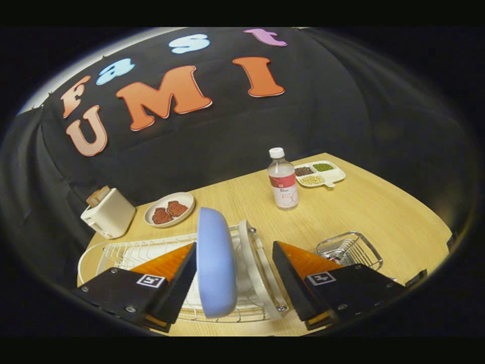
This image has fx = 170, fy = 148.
(1) the capped bottle located at column 282, row 180 how wide
Solution: About 5.9 centimeters.
(2) How far apart are the capped bottle located at column 282, row 180 and the white dish rack located at column 129, row 253 in real space, point to point?
Solution: Straight line: 45.6 centimeters.
(3) I'd like the distance from the camera to the white dish rack located at column 129, row 253.
Solution: 37.3 centimeters from the camera.
